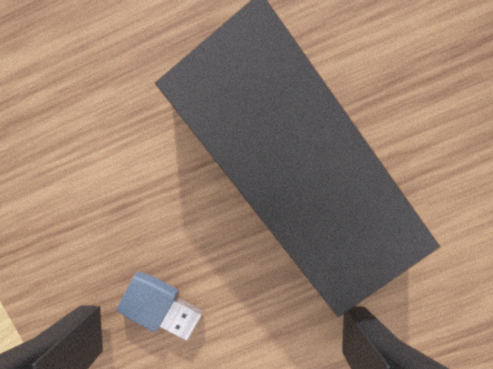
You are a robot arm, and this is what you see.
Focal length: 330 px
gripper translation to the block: Right: 2 cm, then up: 6 cm, then back: 2 cm
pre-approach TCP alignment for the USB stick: Left: 2 cm, then up: 1 cm
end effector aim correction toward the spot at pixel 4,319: Left: 9 cm, then up: 0 cm
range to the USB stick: 12 cm
